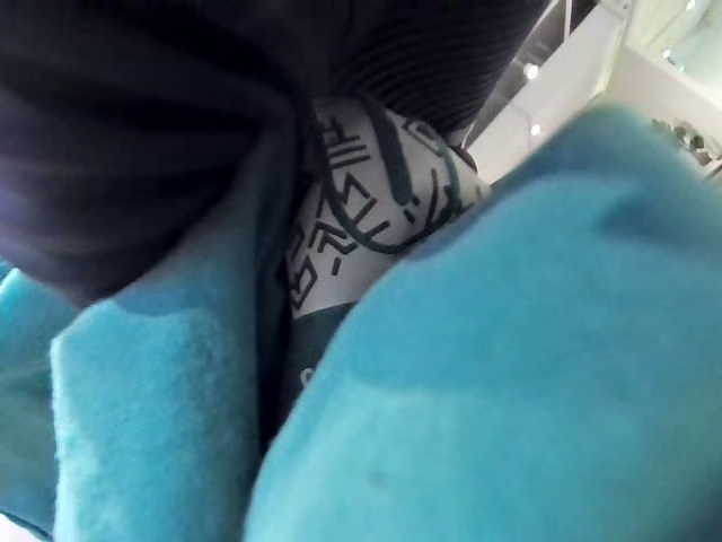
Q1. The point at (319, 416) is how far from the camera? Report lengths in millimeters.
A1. The point at (319, 416) sits about 52 mm away.

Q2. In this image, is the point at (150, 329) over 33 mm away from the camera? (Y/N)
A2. Y

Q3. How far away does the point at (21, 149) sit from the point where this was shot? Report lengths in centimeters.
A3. 4.6 cm from the camera.

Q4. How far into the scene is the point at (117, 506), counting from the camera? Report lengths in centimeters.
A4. Somewhere near 4.9 cm.

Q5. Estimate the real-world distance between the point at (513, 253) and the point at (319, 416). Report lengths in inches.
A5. Approximately 1.5 in.

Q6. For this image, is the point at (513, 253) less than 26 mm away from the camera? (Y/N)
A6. N

